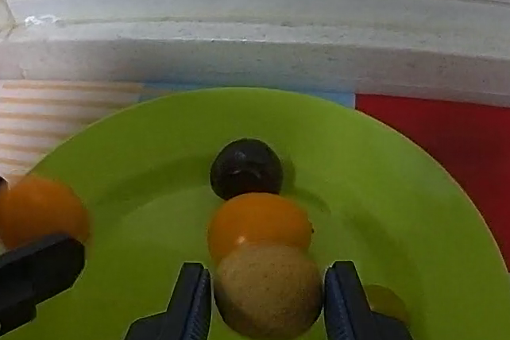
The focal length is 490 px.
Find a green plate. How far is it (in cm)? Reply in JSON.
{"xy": [443, 219], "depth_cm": 17.7}
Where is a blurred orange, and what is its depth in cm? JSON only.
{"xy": [40, 211], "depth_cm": 14.3}
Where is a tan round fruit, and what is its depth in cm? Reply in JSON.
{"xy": [268, 291], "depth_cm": 10.8}
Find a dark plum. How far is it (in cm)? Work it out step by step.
Position in the image: (246, 168)
Edges: (209, 172), (282, 163)
Apparent size = sqrt((282 - 209)**2 + (172 - 163)**2) = 74 px
Actual size ~ 2.9 cm
Distance = focal length * actual size / apparent size = 490 * 2.9 / 74 = 19.2 cm
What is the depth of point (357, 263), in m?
0.182
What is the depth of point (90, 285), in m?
0.186
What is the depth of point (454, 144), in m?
0.209
